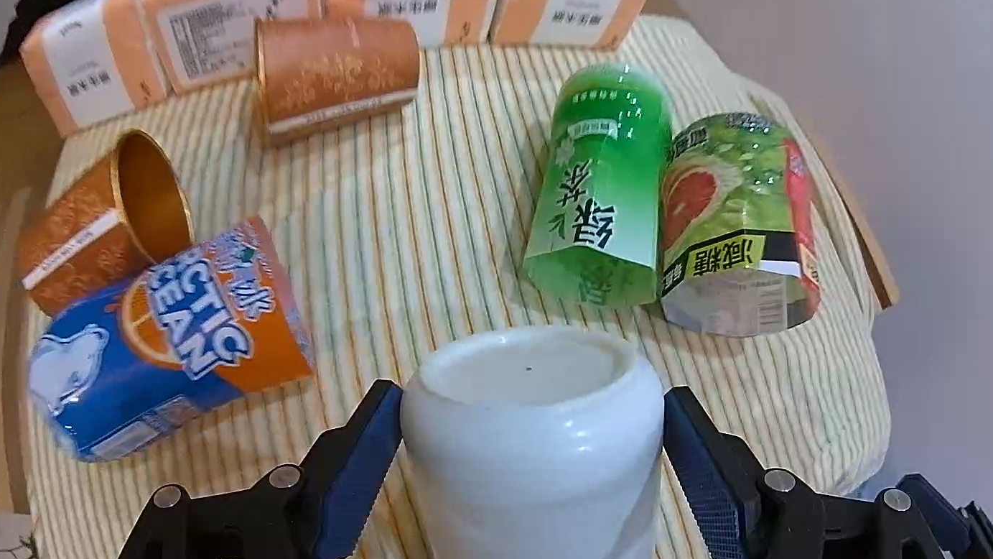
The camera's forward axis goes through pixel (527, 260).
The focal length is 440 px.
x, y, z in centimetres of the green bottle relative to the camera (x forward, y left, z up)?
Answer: 17.2, -2.3, 0.8
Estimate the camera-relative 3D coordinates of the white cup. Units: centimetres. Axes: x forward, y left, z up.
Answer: 8.8, 0.0, -3.4
